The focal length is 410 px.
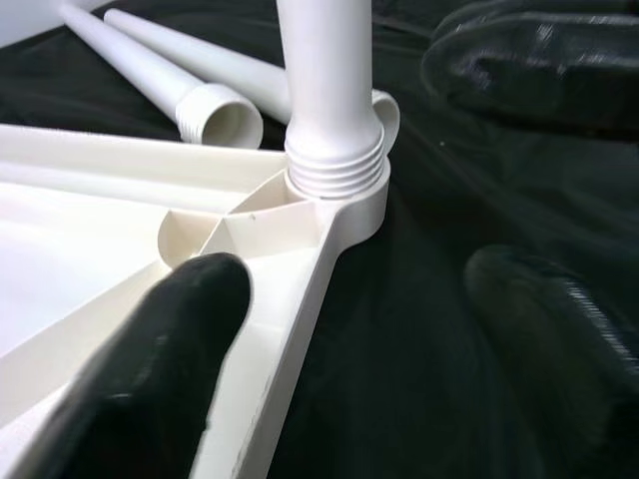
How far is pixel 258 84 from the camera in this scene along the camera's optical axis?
29.9cm

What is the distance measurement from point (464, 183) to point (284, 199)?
118 millimetres

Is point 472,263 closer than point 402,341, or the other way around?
point 472,263

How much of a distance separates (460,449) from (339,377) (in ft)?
0.181

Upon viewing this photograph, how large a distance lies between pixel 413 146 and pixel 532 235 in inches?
4.14

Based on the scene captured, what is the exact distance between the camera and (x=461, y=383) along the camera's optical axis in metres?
0.171

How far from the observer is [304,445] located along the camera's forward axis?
6.33 inches

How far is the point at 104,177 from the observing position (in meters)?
0.263

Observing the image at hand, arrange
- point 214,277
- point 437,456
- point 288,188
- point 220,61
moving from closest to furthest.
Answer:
point 214,277
point 437,456
point 288,188
point 220,61

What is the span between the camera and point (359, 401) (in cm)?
17.1

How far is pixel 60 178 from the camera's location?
26.7 cm

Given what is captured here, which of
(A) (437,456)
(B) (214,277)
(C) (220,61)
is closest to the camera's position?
(B) (214,277)

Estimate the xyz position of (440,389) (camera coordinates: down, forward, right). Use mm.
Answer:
(63, 170, 49)

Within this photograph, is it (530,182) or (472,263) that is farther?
(530,182)

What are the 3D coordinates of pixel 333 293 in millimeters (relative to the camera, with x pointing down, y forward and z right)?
(28, 210, 5)

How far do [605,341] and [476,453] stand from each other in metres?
0.113

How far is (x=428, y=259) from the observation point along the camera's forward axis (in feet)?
0.723

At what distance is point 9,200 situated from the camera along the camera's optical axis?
242 millimetres

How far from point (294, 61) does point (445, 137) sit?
157 mm

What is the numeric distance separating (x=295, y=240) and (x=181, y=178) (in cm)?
8.9

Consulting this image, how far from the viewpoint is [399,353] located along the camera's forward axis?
7.21 inches

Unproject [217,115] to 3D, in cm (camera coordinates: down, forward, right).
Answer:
(-8.7, 28.1, -7.5)

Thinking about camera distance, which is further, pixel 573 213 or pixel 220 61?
pixel 220 61
